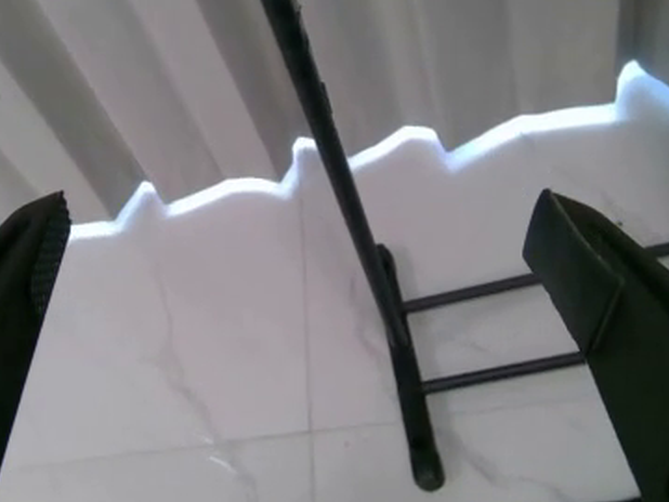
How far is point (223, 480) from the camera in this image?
2.839 ft

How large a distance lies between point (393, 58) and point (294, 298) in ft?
1.481

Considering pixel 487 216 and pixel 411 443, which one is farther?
pixel 487 216

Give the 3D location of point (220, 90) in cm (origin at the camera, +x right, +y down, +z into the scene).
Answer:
(-20.7, -29.0, 106.3)

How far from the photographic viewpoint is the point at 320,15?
3.236 ft

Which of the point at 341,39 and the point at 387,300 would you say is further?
the point at 341,39

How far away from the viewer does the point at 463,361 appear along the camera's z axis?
2.990 feet

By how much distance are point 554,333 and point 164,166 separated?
2.459 ft

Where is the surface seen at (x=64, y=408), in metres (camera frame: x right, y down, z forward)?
(-0.459, 0.268, 0.986)

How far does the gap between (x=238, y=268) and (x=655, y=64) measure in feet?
2.599

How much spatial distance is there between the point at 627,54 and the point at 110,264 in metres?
1.006

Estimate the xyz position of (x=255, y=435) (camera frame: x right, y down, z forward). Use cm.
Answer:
(-11.9, 27.2, 89.6)

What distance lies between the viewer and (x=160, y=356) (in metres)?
1.011

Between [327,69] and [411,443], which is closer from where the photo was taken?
[411,443]

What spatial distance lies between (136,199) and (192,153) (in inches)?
6.85

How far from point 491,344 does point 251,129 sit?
57.0cm

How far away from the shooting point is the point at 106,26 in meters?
0.949

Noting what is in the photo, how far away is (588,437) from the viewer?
32.10 inches

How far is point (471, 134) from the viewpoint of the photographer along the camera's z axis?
1151 millimetres

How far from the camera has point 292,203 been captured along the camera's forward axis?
45.29 inches

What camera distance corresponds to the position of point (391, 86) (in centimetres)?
111.9
